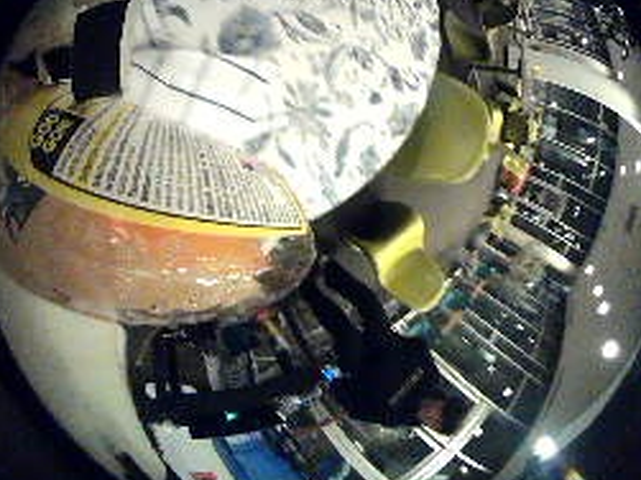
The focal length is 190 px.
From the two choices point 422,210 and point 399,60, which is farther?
point 422,210

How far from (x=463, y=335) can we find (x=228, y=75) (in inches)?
180.52

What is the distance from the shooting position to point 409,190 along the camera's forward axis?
1846 mm

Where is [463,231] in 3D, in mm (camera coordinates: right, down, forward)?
(3035, -56, 3519)

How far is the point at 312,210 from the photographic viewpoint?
0.36 m

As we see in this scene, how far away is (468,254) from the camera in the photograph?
401.3cm

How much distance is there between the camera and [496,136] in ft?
5.22

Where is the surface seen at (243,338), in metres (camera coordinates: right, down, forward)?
(-0.507, 0.679, 1.212)

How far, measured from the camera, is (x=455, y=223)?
119.13 inches

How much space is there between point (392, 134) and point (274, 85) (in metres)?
0.27

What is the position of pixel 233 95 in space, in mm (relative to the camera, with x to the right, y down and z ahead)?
(-109, -168, 177)

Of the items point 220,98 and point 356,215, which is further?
point 356,215

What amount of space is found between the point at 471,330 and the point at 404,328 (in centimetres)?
154.9

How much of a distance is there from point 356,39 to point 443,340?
4354mm

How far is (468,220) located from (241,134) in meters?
4.53

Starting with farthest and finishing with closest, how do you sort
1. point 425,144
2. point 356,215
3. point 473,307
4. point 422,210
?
point 473,307 → point 422,210 → point 356,215 → point 425,144

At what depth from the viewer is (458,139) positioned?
551 millimetres

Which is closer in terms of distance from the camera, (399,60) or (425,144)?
(399,60)

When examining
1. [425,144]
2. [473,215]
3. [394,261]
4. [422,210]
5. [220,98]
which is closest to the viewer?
[220,98]

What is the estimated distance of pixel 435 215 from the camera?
241.5 cm

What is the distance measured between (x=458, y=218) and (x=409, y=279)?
2.33m

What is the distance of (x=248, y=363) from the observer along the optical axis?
4.463ft

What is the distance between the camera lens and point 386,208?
1.66 m
